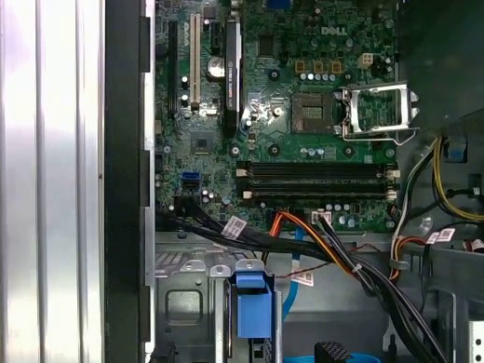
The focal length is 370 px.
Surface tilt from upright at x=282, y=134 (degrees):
90
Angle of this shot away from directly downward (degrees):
8
